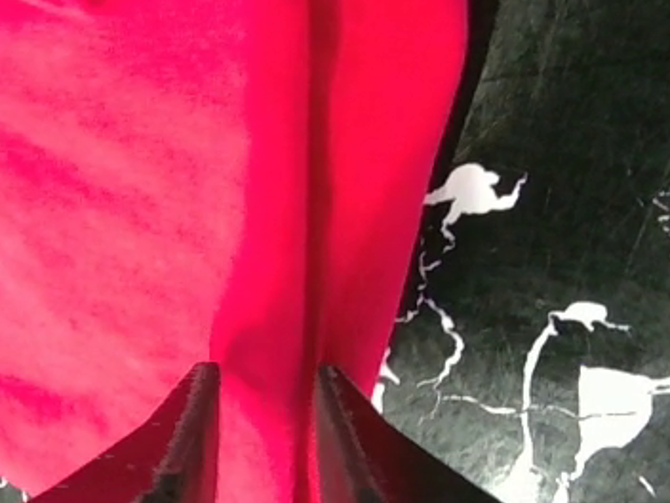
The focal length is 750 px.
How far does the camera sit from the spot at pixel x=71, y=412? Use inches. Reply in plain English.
Seen from the camera, the spot at pixel x=71, y=412 lies at a depth of 6.9 in.
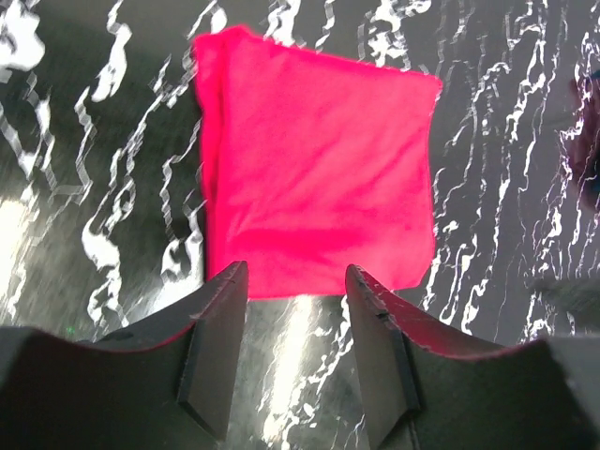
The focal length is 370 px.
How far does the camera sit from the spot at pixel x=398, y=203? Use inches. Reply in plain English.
Seen from the camera, the spot at pixel x=398, y=203 lies at a depth of 12.8 in.
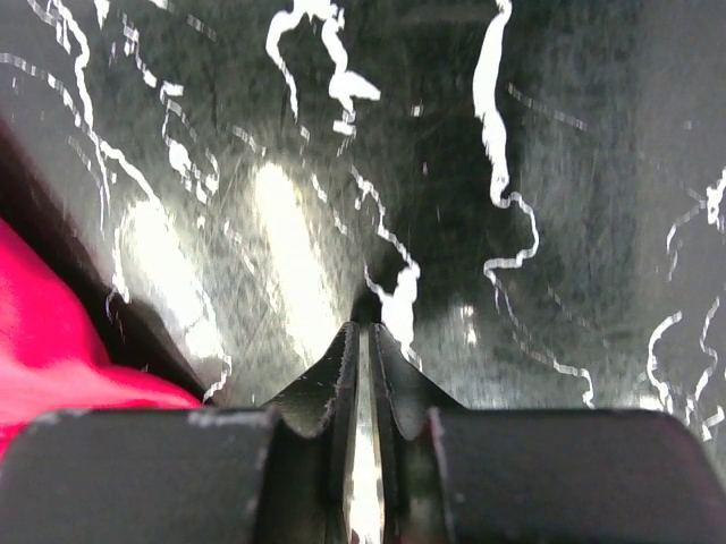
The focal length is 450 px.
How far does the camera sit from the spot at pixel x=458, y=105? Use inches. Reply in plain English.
Seen from the camera, the spot at pixel x=458, y=105 lies at a depth of 4.7 in.
